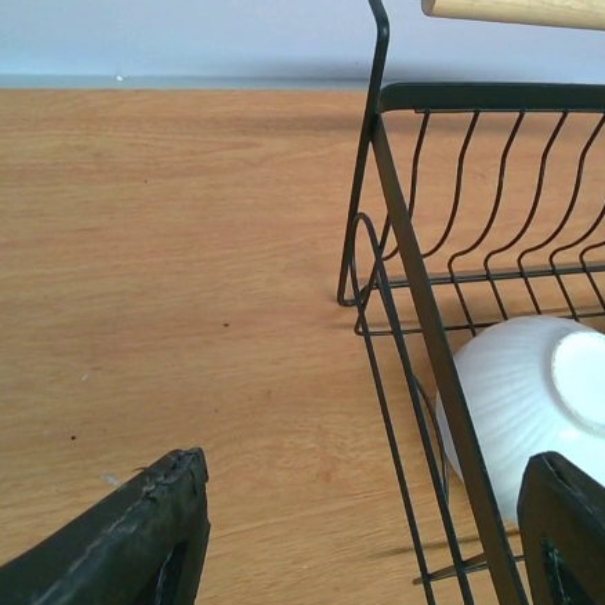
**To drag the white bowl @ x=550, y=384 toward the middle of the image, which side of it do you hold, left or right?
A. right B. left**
B

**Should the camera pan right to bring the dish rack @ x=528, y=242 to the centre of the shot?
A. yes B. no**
A

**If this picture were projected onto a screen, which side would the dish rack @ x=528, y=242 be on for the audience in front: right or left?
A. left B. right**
B

